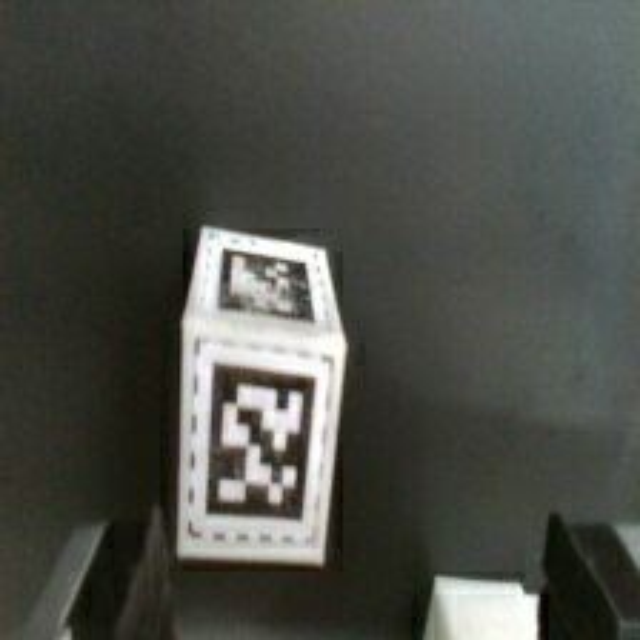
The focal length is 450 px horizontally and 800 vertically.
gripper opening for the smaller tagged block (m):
0.030
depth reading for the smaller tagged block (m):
0.086
